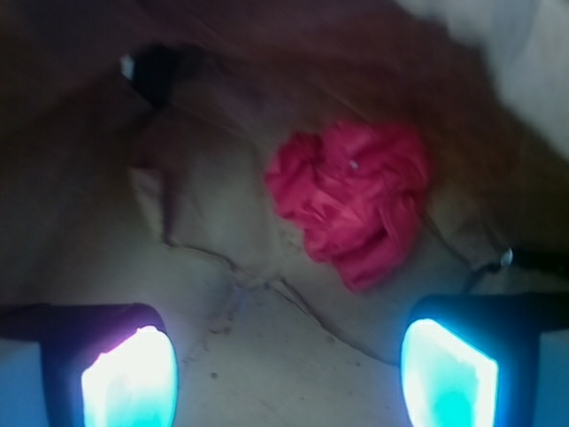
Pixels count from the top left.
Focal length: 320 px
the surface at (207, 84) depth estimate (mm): 139
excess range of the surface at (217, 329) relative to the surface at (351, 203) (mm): 32
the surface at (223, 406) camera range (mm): 132
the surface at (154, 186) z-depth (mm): 119
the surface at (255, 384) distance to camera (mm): 135
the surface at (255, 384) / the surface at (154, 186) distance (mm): 93
